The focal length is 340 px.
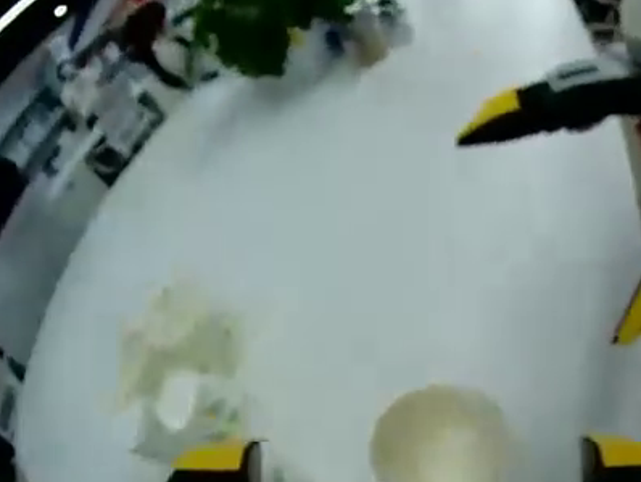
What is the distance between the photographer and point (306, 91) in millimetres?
647

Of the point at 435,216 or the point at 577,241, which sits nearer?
the point at 577,241

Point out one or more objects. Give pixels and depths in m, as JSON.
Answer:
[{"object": "lone cup", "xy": [443, 452], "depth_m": 0.134}, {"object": "desk", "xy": [345, 223], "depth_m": 0.371}]

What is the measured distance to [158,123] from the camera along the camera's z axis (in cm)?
254.8

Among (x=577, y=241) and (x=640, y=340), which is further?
(x=577, y=241)

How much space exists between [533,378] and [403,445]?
128 mm

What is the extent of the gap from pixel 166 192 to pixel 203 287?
33.5cm

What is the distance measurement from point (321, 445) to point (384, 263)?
0.567 feet

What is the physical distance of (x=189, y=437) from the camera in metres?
0.215

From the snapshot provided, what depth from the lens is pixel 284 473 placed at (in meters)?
0.205

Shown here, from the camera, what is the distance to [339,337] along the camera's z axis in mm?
292

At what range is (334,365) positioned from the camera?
0.912ft

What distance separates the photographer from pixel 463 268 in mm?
278

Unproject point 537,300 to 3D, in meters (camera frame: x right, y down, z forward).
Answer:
(0.171, 0.044, 0.231)

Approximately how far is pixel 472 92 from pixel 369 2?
31.2 centimetres

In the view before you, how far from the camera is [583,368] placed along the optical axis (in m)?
0.182

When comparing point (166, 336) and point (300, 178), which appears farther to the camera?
point (300, 178)

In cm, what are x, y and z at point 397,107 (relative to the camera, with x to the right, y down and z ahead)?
(10.3, -20.2, 47.8)
